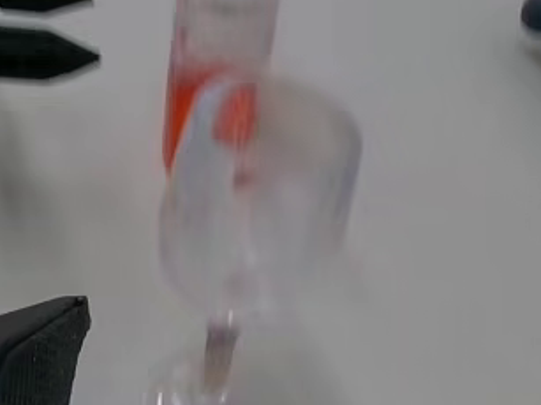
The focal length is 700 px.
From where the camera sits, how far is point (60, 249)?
1.306 feet

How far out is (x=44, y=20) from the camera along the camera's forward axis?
0.569m

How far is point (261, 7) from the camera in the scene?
40.7cm

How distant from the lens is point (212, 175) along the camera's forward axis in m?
0.238

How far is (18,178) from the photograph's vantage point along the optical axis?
0.434 metres

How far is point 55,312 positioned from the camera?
9.0 centimetres

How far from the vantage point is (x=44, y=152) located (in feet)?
1.503

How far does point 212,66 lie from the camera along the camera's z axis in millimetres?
406
